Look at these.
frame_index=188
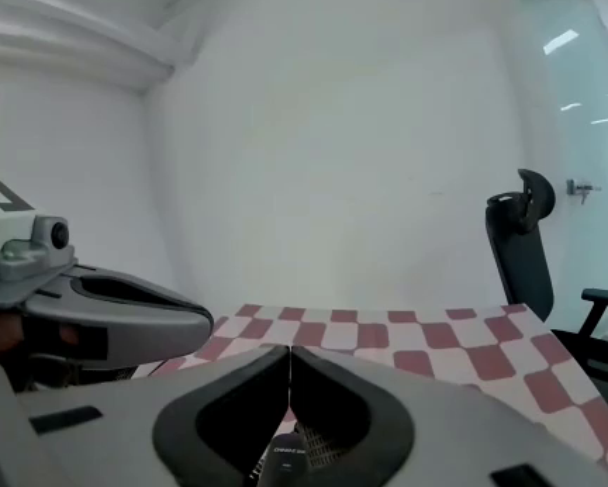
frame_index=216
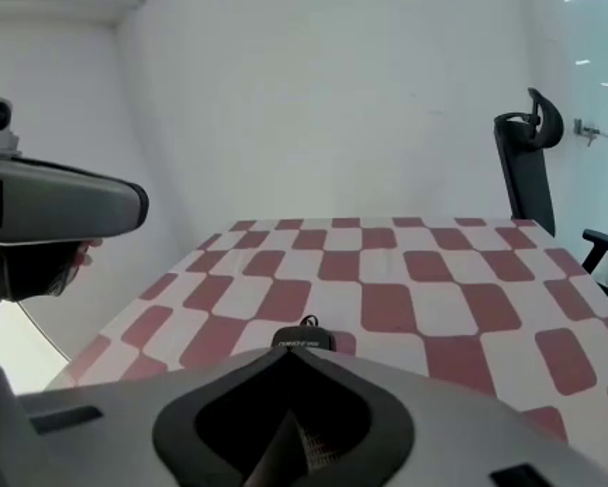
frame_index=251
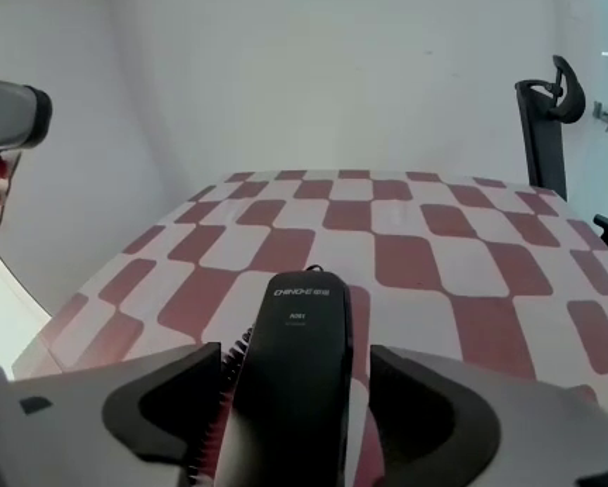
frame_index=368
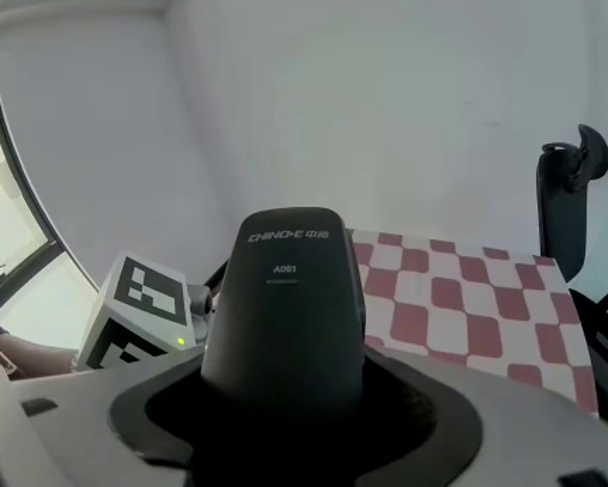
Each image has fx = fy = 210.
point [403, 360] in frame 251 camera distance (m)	0.076
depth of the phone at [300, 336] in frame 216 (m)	0.172
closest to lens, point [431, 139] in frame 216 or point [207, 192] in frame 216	point [431, 139] in frame 216
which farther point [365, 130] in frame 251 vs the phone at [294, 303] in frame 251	point [365, 130] in frame 251
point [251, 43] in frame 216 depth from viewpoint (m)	0.720
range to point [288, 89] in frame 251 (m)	0.796
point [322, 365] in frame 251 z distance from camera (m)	0.102
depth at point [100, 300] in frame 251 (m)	0.206
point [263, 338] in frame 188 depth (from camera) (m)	0.460
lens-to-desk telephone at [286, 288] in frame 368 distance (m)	0.084
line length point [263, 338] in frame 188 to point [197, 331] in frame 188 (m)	0.384
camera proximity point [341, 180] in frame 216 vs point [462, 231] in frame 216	point [462, 231] in frame 216
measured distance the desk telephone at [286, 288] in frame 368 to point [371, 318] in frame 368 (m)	0.348
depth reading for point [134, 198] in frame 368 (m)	0.961
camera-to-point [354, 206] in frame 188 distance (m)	0.987
